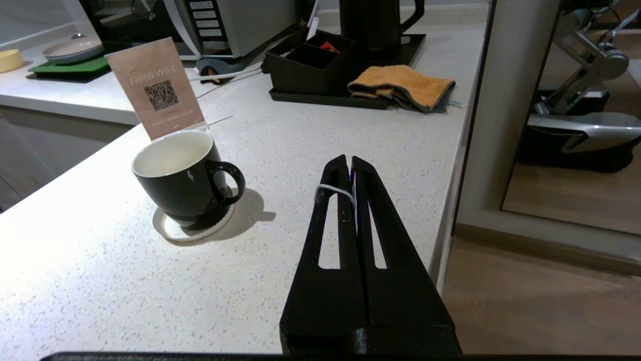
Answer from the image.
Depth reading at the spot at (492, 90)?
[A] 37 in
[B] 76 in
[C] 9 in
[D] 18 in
A
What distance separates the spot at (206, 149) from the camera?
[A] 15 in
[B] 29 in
A
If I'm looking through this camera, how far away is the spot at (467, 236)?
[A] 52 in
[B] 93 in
A
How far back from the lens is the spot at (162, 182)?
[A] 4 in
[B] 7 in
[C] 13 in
C
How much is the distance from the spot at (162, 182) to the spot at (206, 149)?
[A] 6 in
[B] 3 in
B
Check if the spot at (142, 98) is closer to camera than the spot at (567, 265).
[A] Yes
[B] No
A
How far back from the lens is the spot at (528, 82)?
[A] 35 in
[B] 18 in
A
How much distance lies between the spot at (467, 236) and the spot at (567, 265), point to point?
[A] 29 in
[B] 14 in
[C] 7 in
B
